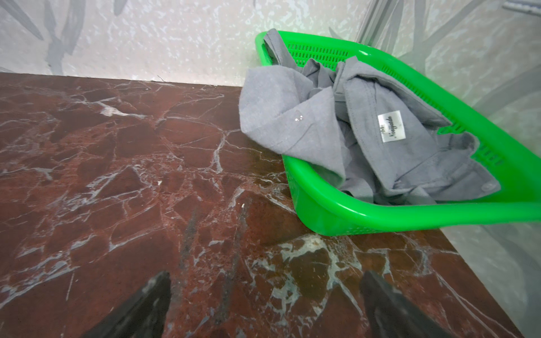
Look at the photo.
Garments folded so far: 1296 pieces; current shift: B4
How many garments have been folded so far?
So far, 1296 pieces have been folded.
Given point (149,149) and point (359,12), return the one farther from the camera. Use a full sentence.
In terms of distance to the camera, between point (149,149) and point (359,12) the larger belongs to point (359,12).
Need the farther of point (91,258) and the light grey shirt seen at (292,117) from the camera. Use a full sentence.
Of the pair point (91,258) and the light grey shirt seen at (292,117), the one farther out is point (91,258).
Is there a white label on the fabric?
Yes, a small white one.
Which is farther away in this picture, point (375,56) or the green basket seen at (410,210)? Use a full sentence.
Of point (375,56) and the green basket seen at (410,210), the one sitting further away is point (375,56).
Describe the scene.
A bright green plastic basket holding crumpled grey fabric sits on a reddish-brown surface with pale, marble-like veins. Behind it is a pale wall with grey patterns, and two dark, blurry gripper tips show at the bottom edge.
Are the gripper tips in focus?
No, the dark tips at the bottom edge look blurry.
